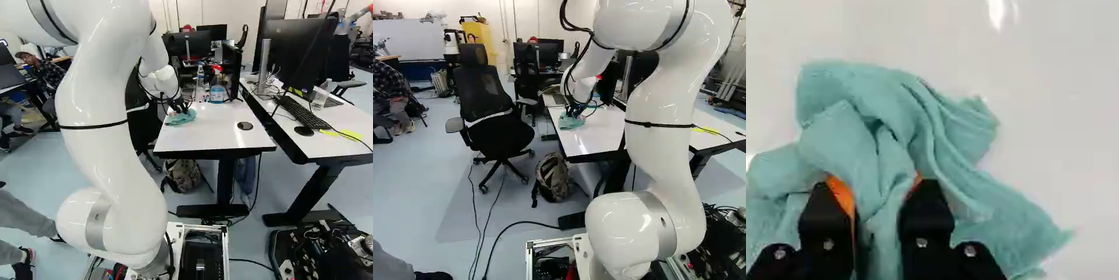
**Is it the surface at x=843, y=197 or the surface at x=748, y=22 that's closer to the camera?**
the surface at x=843, y=197

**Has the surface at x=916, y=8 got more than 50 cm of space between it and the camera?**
no

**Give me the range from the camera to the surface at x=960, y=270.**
12.4 cm

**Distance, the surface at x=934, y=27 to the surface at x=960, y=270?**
17.1 cm

